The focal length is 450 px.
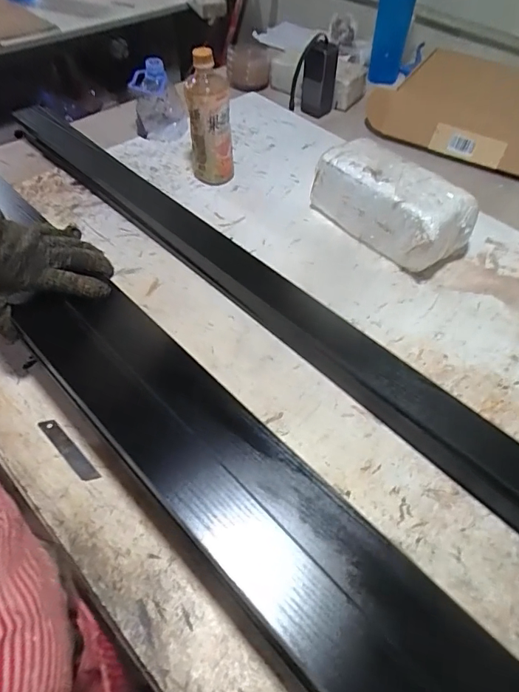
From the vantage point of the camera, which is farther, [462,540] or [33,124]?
[33,124]

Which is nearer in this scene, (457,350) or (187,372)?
(187,372)

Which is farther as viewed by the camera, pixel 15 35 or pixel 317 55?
pixel 15 35

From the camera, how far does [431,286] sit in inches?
27.10

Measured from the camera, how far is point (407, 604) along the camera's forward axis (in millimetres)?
319

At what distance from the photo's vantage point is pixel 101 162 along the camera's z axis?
2.727 feet

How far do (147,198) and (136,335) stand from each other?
0.356 meters

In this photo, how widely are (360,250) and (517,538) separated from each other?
0.478 metres

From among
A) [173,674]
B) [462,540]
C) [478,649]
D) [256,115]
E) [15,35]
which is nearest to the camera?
[478,649]

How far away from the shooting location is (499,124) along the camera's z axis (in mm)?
950

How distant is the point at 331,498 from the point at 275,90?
1104 millimetres

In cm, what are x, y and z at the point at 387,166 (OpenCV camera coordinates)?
(19.5, -27.3, 69.3)

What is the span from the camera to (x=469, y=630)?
31.6 cm

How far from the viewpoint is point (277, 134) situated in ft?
3.263

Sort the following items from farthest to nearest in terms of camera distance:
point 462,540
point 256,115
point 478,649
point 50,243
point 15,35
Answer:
point 15,35 → point 256,115 → point 50,243 → point 462,540 → point 478,649

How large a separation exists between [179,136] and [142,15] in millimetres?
1170

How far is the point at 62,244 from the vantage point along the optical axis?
20.63 inches

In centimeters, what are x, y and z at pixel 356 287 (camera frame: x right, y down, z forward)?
(14.8, -8.8, 68.7)

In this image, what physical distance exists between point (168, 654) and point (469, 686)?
242 mm

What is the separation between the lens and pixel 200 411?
0.424m

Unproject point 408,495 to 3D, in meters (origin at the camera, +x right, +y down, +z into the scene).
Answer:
(0.163, 0.164, 0.478)

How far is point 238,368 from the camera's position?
22.54 inches

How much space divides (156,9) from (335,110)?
1145 millimetres
